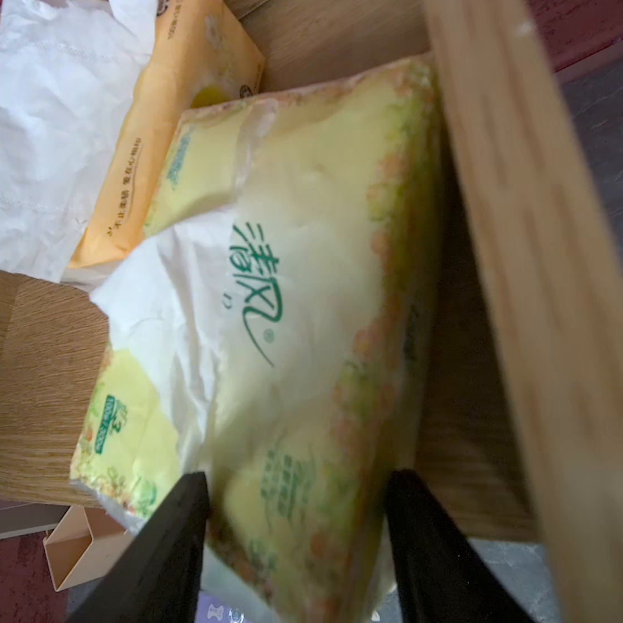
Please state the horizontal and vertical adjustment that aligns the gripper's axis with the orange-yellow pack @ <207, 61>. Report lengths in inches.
left 1.5in / up 3.7in
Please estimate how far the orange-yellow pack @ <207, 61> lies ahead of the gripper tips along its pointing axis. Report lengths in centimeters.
11.7cm
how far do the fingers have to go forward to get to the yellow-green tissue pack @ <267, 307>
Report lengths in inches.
0.6in
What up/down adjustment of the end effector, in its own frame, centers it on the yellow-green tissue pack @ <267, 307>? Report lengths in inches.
up 1.7in
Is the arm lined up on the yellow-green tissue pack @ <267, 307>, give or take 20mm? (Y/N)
N
